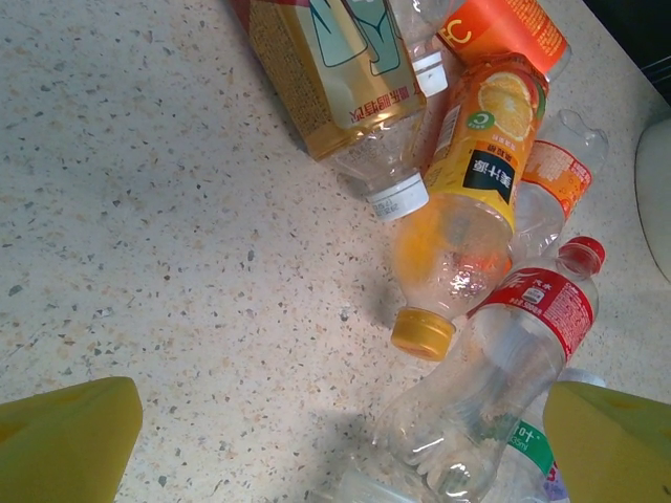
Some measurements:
Suppose the yellow-labelled tea bottle at (330, 64) is rotated so it points at the red-labelled bottle at (535, 315). Does it then point left or right in the camera's view? right
Rotate this picture by 180°. Which side is the orange juice bottle at (468, 210) on relative to the yellow-labelled tea bottle at (330, 64), right or left? left
The orange juice bottle at (468, 210) would end up on which side, left or right, if the picture were turned through 360°? right
If objects in the photo were listed from top to bottom, which of the yellow-labelled tea bottle at (330, 64) or the orange juice bottle at (468, 210) would come earlier? the yellow-labelled tea bottle
